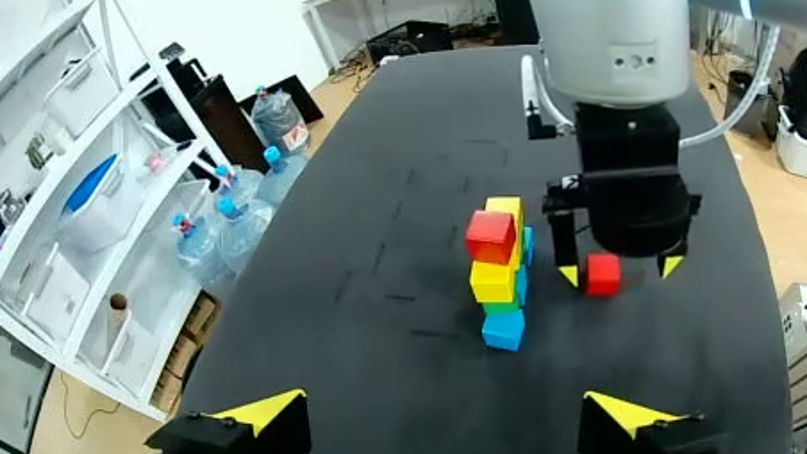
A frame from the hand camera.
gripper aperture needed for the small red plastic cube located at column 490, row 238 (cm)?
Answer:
about 3.6 cm
